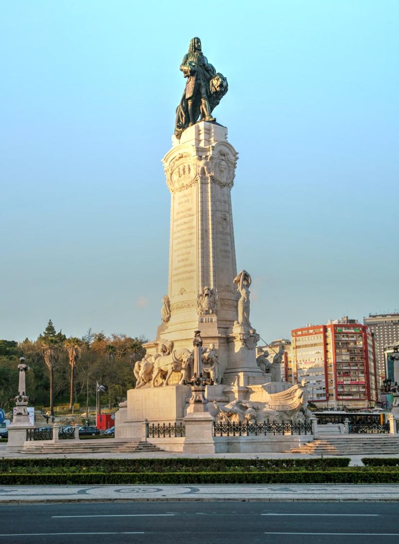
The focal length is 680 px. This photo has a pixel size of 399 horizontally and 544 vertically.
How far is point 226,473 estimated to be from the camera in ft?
59.4

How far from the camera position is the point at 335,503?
46.6ft

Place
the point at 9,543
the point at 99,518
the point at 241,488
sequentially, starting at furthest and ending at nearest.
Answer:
the point at 241,488 → the point at 99,518 → the point at 9,543

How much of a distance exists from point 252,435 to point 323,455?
3449mm

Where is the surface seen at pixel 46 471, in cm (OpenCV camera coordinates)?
(-457, 595, 2016)

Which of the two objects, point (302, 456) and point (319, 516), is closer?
point (319, 516)

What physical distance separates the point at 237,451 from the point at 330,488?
12618mm

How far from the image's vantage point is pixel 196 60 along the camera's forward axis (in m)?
42.8

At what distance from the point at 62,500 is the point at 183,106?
32038 mm

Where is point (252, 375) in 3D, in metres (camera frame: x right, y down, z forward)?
(2.78, 5.44, 35.44)

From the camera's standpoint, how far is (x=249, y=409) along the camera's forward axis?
3173cm

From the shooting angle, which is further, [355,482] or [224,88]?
[224,88]

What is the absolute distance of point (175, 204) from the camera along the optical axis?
40844mm

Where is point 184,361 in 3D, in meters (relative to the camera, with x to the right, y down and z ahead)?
(-0.76, 4.66, 35.09)

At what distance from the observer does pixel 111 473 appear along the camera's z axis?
720 inches

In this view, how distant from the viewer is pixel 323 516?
12.3 m

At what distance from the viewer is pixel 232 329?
37.2 m

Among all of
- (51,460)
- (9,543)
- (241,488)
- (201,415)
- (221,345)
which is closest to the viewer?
(9,543)

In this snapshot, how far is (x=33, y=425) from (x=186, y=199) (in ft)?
50.9

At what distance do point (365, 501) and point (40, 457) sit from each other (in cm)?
1650

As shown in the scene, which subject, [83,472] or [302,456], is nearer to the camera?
[83,472]

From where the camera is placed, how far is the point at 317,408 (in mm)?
78812

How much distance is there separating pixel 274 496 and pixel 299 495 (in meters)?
0.59
